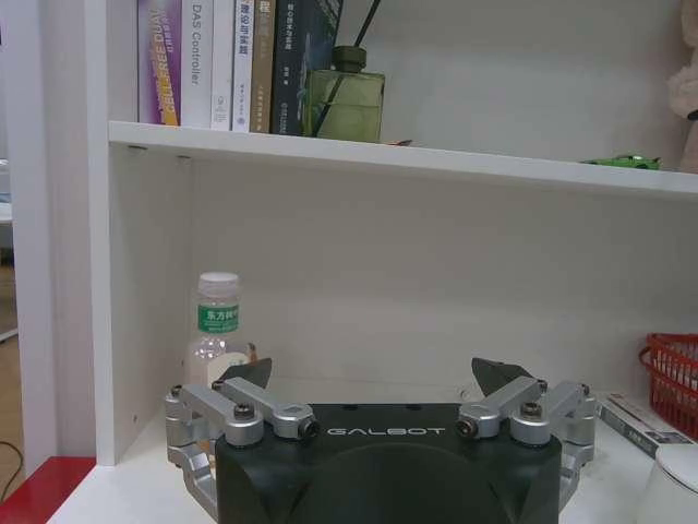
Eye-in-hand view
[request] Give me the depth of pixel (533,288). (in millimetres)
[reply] 682 mm
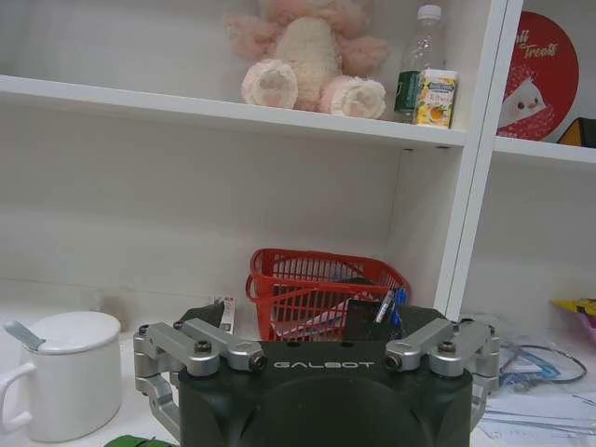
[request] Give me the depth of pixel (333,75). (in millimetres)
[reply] 541 mm
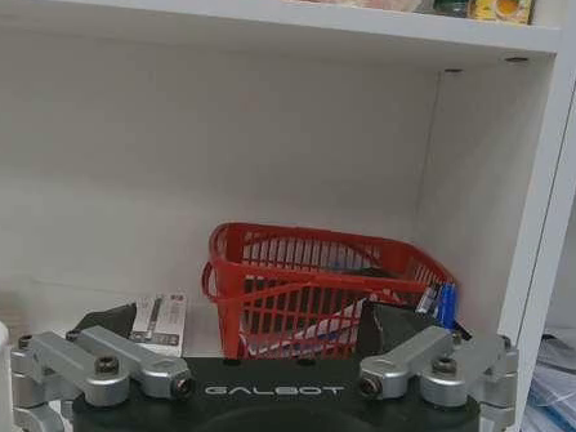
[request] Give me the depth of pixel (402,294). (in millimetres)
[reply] 504 mm
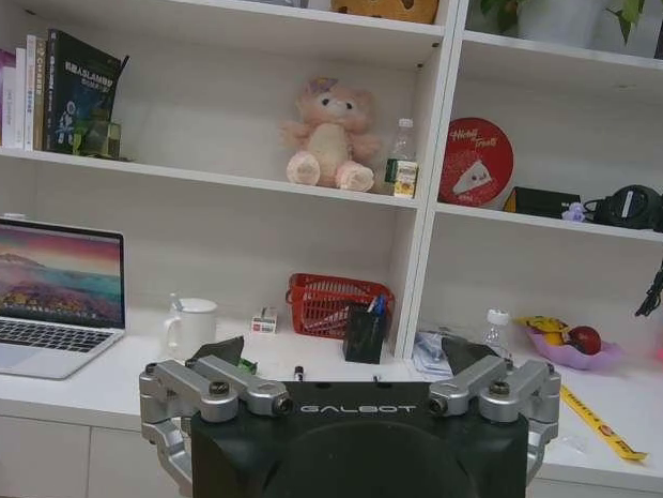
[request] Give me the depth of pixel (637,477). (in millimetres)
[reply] 623 mm
